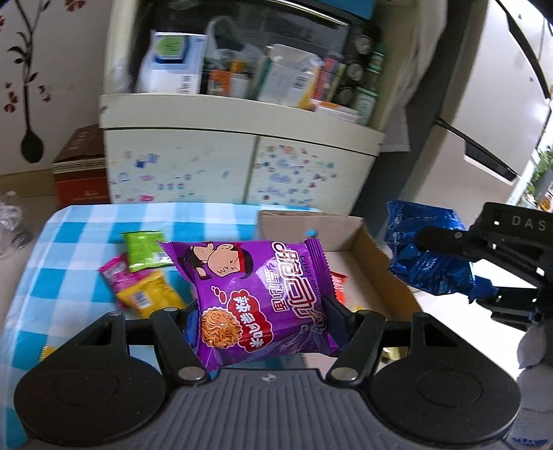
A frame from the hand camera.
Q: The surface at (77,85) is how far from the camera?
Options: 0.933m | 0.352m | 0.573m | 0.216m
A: 0.573m
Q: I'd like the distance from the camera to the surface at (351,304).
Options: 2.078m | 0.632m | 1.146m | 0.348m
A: 0.348m
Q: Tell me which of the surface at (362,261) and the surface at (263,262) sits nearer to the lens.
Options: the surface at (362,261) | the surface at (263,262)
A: the surface at (263,262)
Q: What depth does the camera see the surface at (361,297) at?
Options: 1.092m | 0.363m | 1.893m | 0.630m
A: 0.363m
